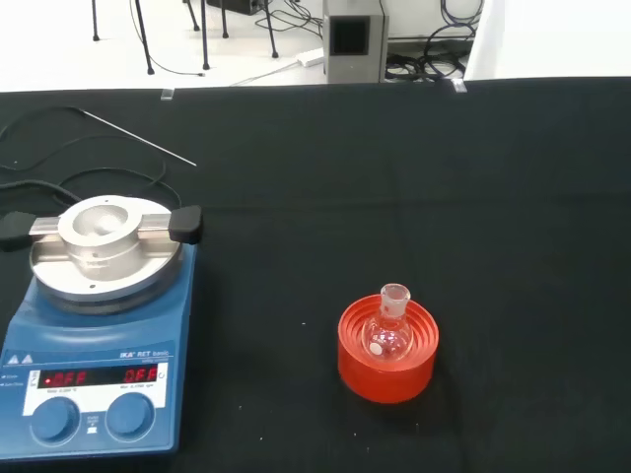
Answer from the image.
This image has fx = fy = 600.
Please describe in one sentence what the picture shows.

A blue hotplate with a metal heating block stands on a black-covered table beside a small glass flask resting in a red-orange round holder, with cables and equipment in the background.

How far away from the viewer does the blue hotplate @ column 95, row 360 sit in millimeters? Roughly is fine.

That's 543 mm.

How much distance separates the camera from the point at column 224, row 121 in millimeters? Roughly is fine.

It's roughly 958 mm from the lens.

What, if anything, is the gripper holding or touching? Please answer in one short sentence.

No gripper is visible in the photo, and nothing is seen being held.

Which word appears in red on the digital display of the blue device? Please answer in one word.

OFF

